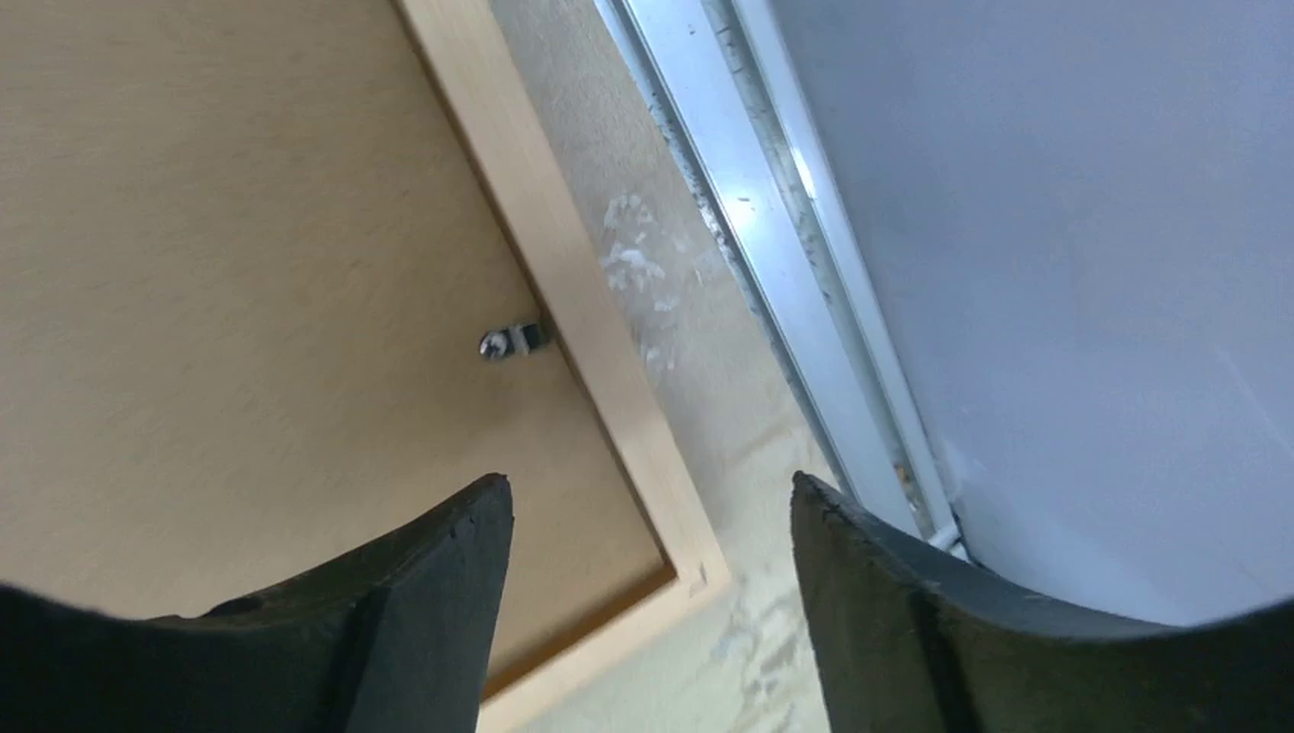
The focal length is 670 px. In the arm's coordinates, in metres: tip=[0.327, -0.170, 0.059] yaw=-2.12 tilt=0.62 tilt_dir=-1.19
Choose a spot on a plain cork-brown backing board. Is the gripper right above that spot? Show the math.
Plain cork-brown backing board: pixel (263, 274)
Where the gripper would land: (601, 434)
Error right in the image ≈ -0.073 m
Error up in the image ≈ 0.048 m
Image right, in the arm's axes = (cos(yaw), sin(yaw)) = (cos(-2.12), sin(-2.12)) = (-0.522, -0.853)
Image up, in the arm's axes = (-sin(yaw), cos(yaw)) = (0.853, -0.522)
Move = error right × image right + error up × image up = -0.073 × (-0.522, -0.853) + 0.048 × (0.853, -0.522) = (0.079, 0.037) m
Target = tip + move = (0.327, -0.170) + (0.079, 0.037) = (0.406, -0.133) m
Length of the move = √(0.079² + 0.037²) = 0.087 m
Lined up (within 0.02 m)? 0.087 ≥ 0.02, so no
